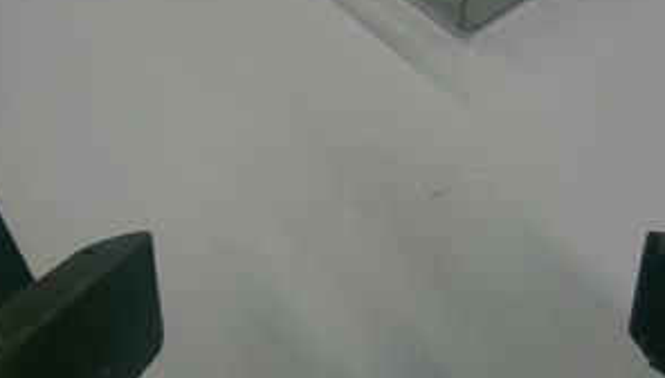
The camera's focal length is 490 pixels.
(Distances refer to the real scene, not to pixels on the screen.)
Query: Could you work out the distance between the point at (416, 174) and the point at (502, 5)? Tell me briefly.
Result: Just about 0.090 m.
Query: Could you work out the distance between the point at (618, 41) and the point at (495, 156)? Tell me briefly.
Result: Just about 0.083 m.
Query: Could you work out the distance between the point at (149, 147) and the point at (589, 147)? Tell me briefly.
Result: Just about 0.161 m.
